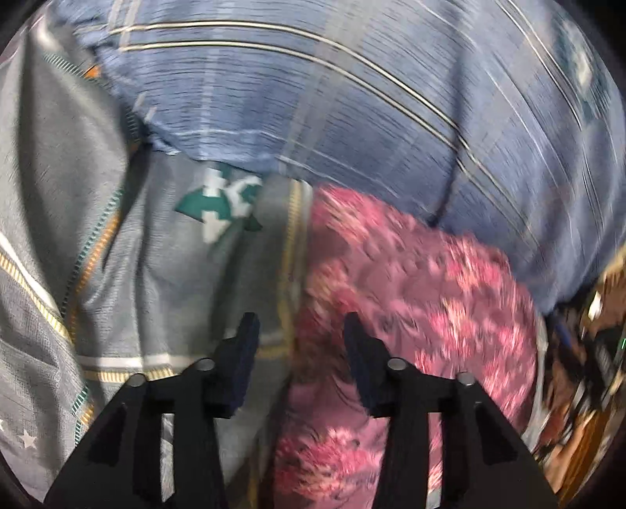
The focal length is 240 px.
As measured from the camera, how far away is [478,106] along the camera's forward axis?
11.4 cm

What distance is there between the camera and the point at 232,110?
0.446ft

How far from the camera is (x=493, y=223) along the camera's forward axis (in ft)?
0.640

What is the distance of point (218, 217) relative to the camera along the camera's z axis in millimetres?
171

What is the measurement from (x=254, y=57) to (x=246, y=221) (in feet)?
0.397

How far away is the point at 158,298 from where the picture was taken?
134 millimetres

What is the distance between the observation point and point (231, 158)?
0.179 m

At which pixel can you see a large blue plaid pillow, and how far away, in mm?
(352,117), 137 mm

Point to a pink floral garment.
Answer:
[422,297]

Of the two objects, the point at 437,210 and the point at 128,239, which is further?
the point at 437,210

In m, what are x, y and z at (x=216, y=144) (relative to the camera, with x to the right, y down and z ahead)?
(-0.071, -0.090, 0.164)

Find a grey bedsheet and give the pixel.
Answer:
(59,188)

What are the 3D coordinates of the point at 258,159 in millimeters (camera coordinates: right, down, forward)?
(-39, -81, 181)

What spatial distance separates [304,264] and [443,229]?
0.155 m

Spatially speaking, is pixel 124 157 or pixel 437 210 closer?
pixel 124 157

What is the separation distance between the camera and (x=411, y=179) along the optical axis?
172mm

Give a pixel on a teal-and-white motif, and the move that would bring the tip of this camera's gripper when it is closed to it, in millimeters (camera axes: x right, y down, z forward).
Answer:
(221, 205), offset (-66, -76, 45)

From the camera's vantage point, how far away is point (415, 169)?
0.163 meters

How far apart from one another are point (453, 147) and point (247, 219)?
17.1cm

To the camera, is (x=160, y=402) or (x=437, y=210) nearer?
(x=160, y=402)

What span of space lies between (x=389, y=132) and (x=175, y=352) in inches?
8.08
